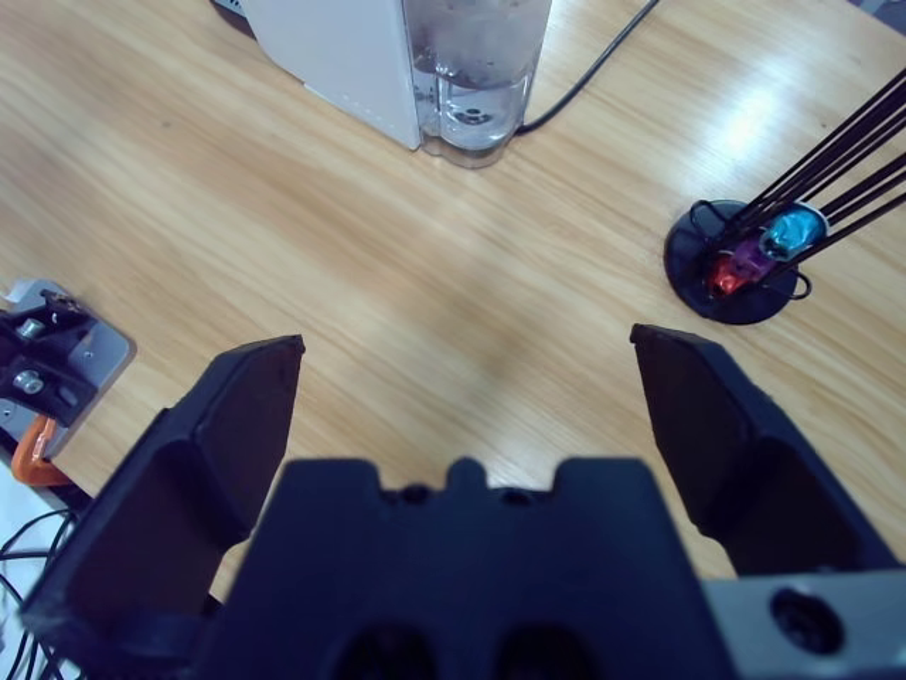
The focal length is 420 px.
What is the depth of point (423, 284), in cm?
35.2
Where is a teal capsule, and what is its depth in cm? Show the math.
Location: (800, 227)
Edges: (780, 216), (803, 250)
Span in pixels = √((803 - 780)² + (250 - 216)²) = 41 px
Actual span ≈ 2.6 cm
Distance = focal length × actual span / span in pixels = 420 × 2.6 / 41 = 26.6 cm
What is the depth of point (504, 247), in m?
0.360
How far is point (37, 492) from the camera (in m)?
0.322
